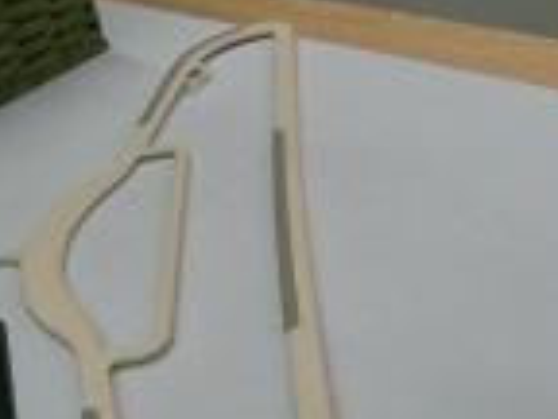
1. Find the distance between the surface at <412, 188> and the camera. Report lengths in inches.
around 14.8 inches
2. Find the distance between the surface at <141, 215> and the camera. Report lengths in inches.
around 15.4 inches
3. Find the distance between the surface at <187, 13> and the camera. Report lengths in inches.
around 25.0 inches
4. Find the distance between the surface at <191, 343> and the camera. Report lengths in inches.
around 12.3 inches
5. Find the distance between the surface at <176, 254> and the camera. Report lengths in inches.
around 14.1 inches
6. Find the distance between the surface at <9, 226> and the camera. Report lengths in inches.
around 15.7 inches
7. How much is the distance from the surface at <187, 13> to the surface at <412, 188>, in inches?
around 12.5 inches
